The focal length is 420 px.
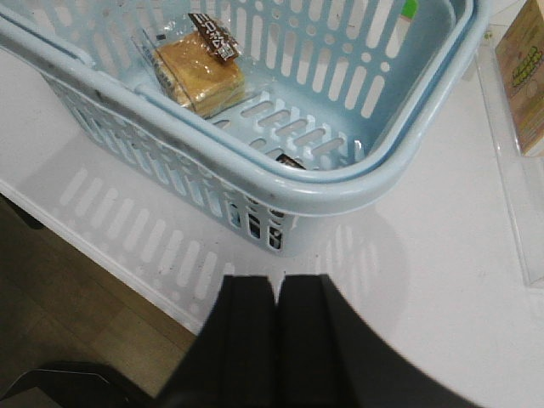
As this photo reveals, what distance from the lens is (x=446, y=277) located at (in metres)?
0.380

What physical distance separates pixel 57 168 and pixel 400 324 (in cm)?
34.8

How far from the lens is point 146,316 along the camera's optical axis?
112.3 centimetres

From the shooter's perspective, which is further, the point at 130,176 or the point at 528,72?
the point at 528,72

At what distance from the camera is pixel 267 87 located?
461 mm

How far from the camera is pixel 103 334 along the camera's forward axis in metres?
1.096

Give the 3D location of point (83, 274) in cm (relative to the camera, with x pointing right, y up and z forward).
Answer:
(-51.4, -22.2, 116.9)

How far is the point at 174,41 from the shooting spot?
0.417 metres

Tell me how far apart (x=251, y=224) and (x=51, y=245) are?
106.2cm

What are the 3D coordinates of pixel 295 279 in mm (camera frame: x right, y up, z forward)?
(7, -23, 112)

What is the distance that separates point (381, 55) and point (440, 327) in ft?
0.778

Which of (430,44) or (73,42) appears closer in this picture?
(430,44)

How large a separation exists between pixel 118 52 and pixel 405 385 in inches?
16.75

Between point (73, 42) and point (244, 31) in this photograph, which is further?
point (244, 31)

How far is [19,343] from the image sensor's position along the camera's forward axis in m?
1.075

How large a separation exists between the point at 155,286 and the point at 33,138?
0.203 m

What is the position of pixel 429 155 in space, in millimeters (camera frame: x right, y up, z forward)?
(169, 41, 442)

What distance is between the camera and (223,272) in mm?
370

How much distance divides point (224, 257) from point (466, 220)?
0.770 ft

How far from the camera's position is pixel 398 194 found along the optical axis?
0.417m

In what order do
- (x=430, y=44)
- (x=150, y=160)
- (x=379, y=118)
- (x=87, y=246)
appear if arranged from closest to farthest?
(x=430, y=44) < (x=150, y=160) < (x=87, y=246) < (x=379, y=118)

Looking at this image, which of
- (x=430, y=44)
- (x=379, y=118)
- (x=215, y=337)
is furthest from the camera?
(x=379, y=118)

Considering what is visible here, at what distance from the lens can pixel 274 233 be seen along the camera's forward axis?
326 mm
